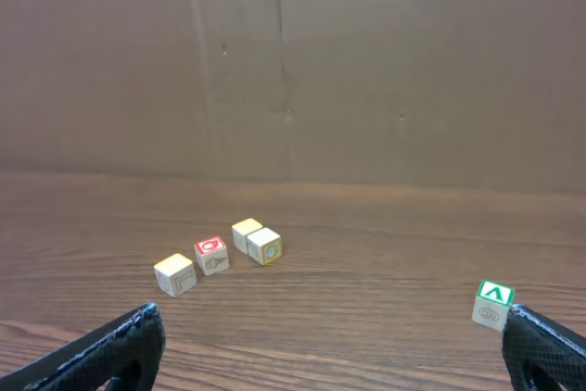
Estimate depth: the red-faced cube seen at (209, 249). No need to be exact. It's about 40 cm away.
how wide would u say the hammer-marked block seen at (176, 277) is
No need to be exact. That'd be about 4 cm.
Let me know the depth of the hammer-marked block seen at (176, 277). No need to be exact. The camera is 37 cm from the hammer-marked block seen at (176, 277).
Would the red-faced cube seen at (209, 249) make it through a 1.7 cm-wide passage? No.
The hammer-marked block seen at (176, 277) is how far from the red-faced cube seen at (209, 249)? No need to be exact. Just about 5 cm.
